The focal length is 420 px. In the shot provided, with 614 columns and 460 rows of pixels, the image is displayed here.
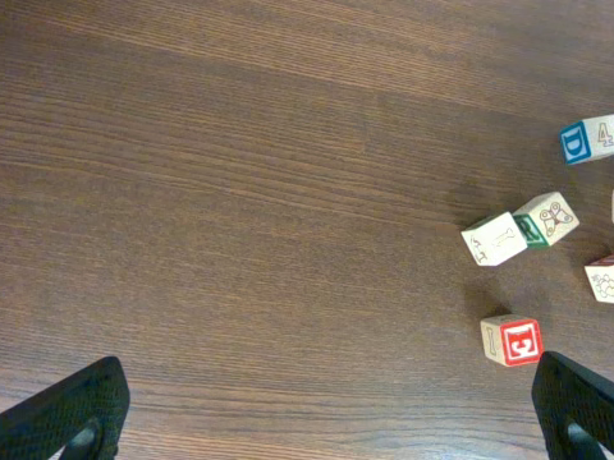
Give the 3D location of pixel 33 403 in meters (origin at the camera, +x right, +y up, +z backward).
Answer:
(-0.047, -0.030, -0.074)

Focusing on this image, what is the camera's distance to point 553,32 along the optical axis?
34.2cm

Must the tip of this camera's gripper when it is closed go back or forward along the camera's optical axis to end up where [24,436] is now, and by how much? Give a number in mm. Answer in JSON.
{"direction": "back", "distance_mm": 27}

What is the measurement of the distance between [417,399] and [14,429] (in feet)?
0.969

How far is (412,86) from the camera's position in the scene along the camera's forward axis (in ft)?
1.092

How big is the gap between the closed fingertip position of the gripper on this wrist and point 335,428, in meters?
0.243

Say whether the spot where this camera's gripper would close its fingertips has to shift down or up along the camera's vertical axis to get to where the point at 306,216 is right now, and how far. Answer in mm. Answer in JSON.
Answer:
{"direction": "up", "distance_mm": 44}

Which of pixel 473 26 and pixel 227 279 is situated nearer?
pixel 227 279

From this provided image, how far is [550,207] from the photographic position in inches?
11.69

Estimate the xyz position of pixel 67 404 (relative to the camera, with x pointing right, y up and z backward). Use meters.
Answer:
(-0.043, -0.032, -0.077)

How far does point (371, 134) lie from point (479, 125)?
0.091 m

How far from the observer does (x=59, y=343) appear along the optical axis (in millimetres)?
306

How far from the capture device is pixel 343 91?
0.330m

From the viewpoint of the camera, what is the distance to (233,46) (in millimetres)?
330

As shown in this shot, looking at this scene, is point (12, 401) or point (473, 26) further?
point (473, 26)

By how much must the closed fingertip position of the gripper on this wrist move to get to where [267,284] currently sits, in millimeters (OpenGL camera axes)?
(-34, -7, -220)

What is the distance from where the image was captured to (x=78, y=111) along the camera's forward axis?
321 mm

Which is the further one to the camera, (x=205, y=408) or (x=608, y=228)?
(x=608, y=228)

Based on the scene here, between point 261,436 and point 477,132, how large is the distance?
11.45 inches

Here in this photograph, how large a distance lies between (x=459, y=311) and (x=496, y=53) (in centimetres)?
21.8

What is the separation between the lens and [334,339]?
31.4 centimetres

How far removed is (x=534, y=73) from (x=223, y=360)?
0.343 meters

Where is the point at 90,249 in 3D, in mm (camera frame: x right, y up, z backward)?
(-158, -15, -312)

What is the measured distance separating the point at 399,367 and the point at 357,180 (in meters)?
0.148

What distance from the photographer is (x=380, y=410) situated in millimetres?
311
